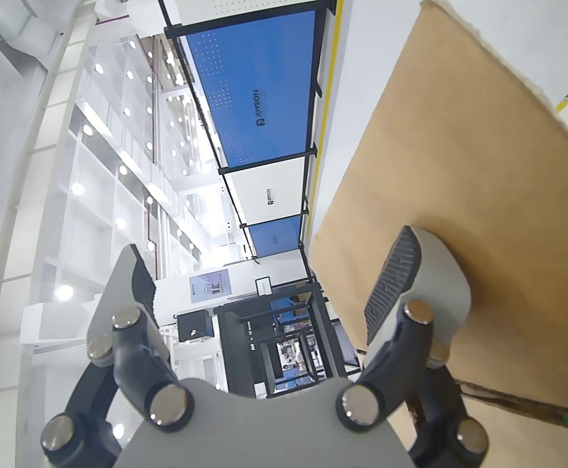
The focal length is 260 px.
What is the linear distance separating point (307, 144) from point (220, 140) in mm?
961

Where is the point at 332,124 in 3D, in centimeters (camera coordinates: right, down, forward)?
(43.0, -99.0, 238.7)

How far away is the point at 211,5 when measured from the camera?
1.550m

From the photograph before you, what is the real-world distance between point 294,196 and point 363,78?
2109 mm

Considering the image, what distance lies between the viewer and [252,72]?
2036 millimetres

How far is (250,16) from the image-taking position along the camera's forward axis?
1.670 m

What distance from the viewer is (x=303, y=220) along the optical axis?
4158 millimetres

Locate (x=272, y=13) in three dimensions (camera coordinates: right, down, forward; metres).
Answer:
(-0.086, -1.530, 1.682)

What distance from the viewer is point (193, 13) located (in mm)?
1568

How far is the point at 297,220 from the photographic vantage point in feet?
13.448

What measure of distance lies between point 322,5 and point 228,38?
720mm

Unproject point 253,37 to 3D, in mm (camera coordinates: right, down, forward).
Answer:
(-240, -1435, 1791)

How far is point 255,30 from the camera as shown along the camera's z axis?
1.756 m

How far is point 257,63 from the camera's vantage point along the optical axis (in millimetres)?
1974

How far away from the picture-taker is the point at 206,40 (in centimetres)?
174.1

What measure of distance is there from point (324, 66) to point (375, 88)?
90.7 centimetres

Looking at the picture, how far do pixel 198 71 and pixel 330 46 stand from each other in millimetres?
1066

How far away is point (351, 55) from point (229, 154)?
1.563 metres
